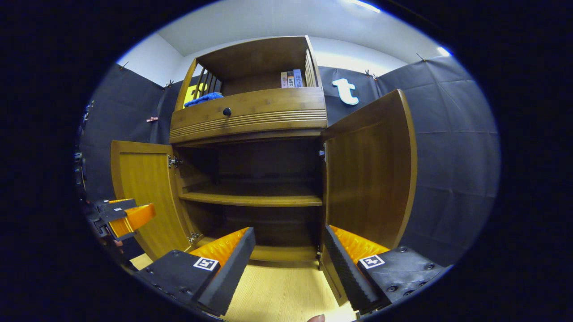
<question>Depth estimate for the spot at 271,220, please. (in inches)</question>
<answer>32 in.</answer>
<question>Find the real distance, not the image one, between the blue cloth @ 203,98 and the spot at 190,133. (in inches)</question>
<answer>7 in.</answer>
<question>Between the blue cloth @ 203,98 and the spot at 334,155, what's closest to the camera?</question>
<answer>The spot at 334,155.</answer>
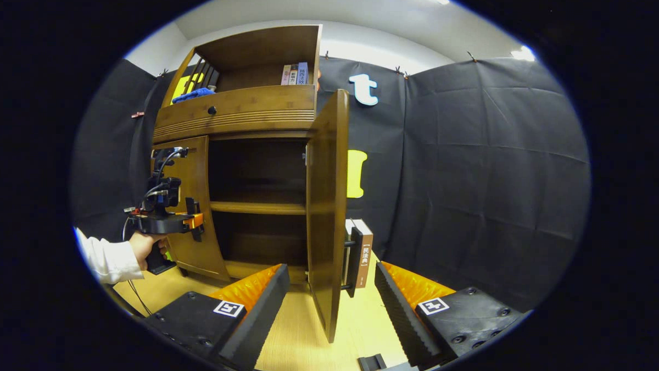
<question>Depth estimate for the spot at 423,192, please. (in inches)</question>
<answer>39 in.</answer>
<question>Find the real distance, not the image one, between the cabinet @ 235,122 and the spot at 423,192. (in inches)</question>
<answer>42 in.</answer>
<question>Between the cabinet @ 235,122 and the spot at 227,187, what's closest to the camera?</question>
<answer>The cabinet @ 235,122.</answer>
